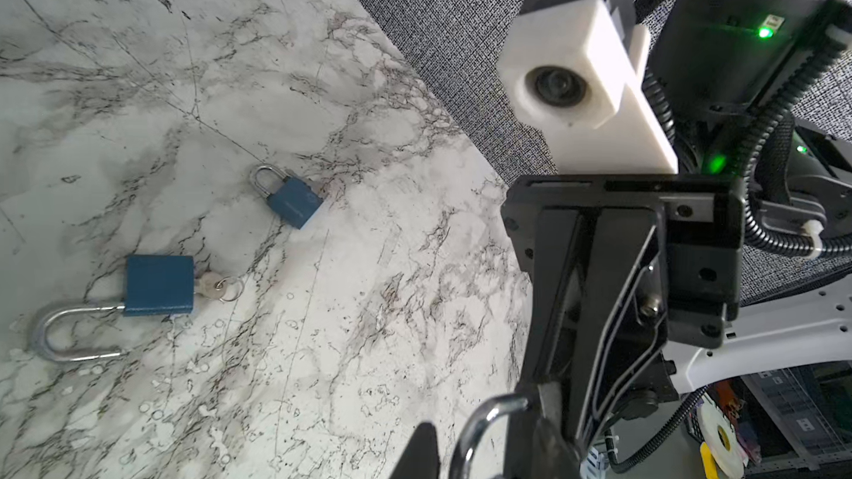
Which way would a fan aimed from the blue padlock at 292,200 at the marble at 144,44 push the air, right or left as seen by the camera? left
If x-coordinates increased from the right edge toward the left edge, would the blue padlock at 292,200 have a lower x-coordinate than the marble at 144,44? yes
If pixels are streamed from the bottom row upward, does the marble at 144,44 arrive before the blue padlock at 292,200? no
